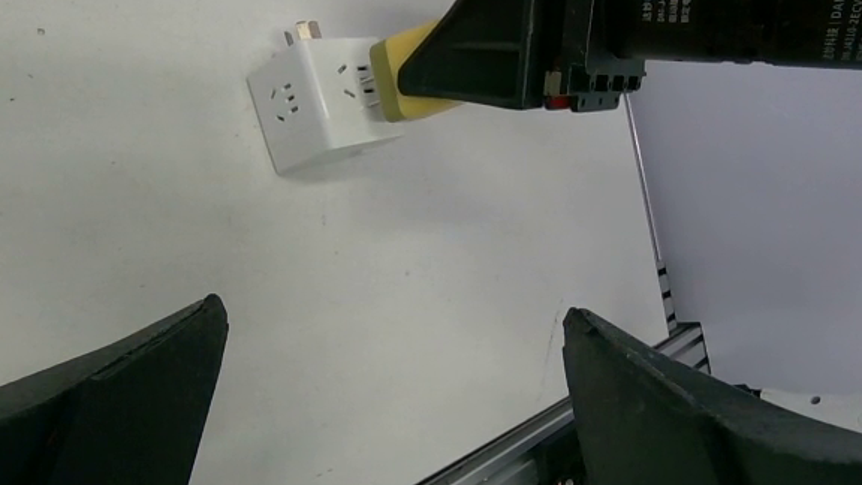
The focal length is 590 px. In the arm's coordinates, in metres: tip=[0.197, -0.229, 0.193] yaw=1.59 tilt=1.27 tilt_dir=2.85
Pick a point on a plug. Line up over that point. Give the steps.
Plug: at (315, 93)
Where the gripper would land: (126, 351)
Gap right in the image ≈ 0.053 m
Gap up in the image ≈ 0.132 m
Image right, in the arm's axes = (cos(yaw), sin(yaw)) = (cos(1.59), sin(1.59)) = (-0.019, 1.000)
Image up, in the arm's axes = (-sin(yaw), cos(yaw)) = (-1.000, -0.019)
Move = gap right · image right + gap up · image up = 0.053 · (-0.019, 1.000) + 0.132 · (-1.000, -0.019) = (-0.133, 0.050) m
Target = tip + move = (0.197, -0.229) + (-0.133, 0.050) = (0.064, -0.179) m
Length of the move = √((-0.133)² + 0.050²) = 0.142 m
Lined up already (within 0.02 m)? 0.142 ≥ 0.02, so no
